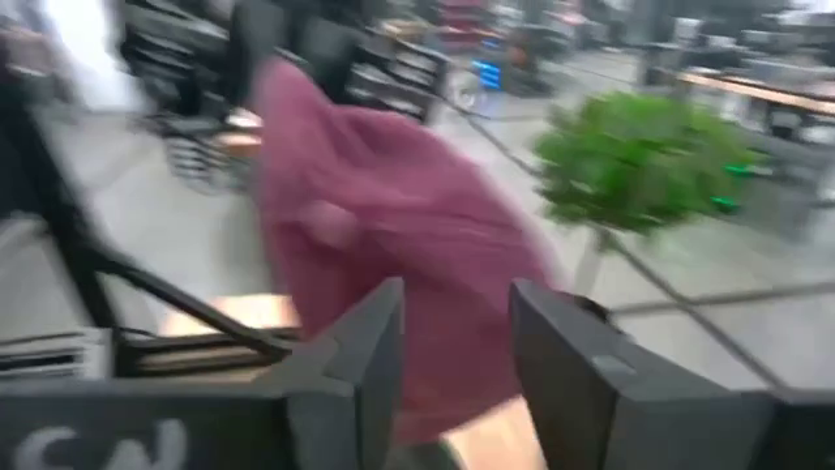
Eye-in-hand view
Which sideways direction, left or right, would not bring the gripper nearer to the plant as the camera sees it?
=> left
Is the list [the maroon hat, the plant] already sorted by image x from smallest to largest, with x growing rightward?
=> yes
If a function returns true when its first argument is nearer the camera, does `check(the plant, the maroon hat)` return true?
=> no
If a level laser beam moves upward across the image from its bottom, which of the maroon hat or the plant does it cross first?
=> the maroon hat
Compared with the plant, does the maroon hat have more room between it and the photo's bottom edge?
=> no
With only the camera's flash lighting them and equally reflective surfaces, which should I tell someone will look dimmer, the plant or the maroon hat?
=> the plant
